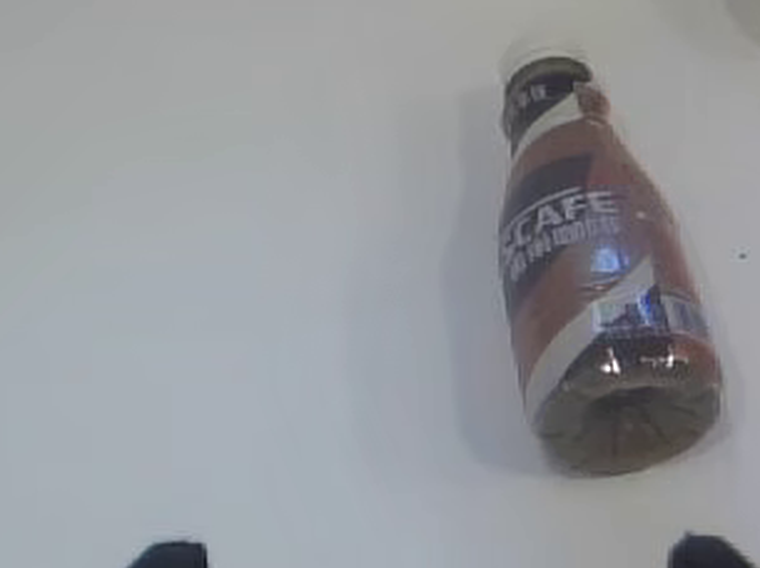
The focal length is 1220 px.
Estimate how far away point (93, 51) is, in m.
0.509
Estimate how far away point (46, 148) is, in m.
0.475
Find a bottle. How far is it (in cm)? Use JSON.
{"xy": [619, 367], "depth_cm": 33.6}
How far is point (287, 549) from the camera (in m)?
0.367
